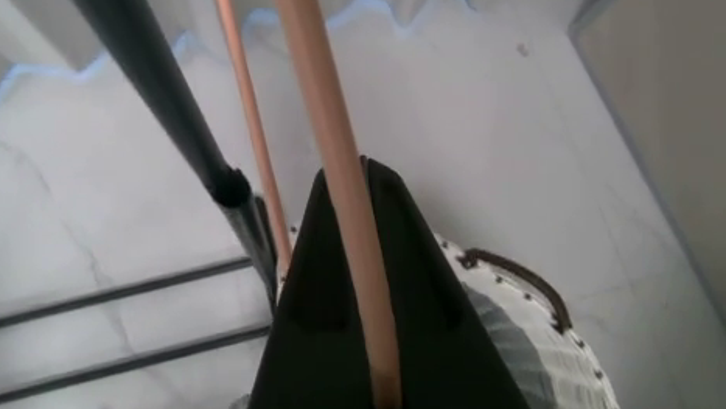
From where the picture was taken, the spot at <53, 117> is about 105.9 cm away.
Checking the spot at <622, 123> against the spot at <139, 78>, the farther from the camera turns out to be the spot at <622, 123>.
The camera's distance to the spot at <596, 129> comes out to 122.4 cm.
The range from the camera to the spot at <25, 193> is 101.4 cm.
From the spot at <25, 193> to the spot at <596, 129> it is 130.0 cm.
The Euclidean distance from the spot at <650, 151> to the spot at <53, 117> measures 134.6 cm.
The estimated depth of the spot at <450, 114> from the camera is 118.5 cm.
